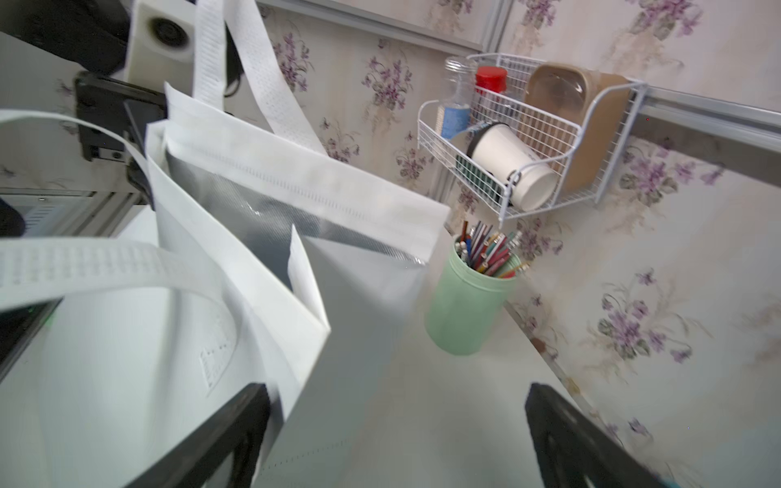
What's the approach-axis offset to the green pen cup located at <470, 295> from the fingertips (metres)? ~0.248 metres
right of the claw: the green pen cup located at <470, 295>? (Y/N) Y
